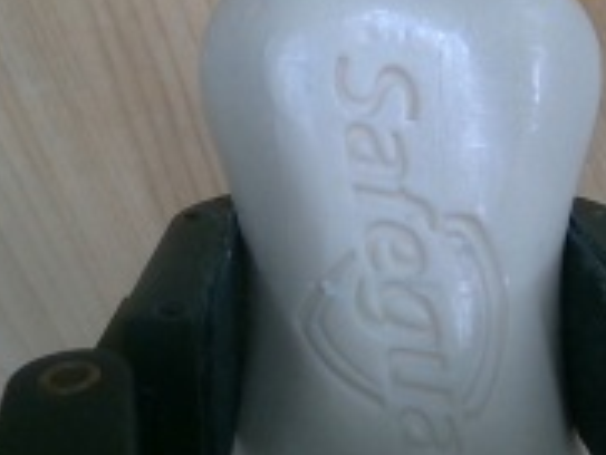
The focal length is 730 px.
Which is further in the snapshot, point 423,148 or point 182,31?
point 182,31

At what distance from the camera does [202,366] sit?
73 mm

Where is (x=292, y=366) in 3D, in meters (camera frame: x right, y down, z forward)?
(-0.001, 0.015, 0.080)

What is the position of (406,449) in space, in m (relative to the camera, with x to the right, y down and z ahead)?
(0.011, 0.023, 0.076)

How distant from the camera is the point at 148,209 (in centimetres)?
16.1

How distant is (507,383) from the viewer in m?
0.08

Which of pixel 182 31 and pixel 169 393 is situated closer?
pixel 169 393

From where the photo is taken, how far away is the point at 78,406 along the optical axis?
65 mm

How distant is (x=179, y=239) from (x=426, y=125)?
32 mm

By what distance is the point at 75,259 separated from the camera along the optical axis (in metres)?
0.16

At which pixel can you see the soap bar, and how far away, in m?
(400, 302), 0.077 m

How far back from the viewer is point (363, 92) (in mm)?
76

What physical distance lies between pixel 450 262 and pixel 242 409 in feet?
0.10

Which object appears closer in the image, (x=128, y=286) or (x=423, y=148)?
(x=423, y=148)

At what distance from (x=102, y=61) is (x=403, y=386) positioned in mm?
116

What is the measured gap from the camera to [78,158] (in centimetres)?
16.1

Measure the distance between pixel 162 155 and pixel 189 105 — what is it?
0.01 m

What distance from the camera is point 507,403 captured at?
77mm
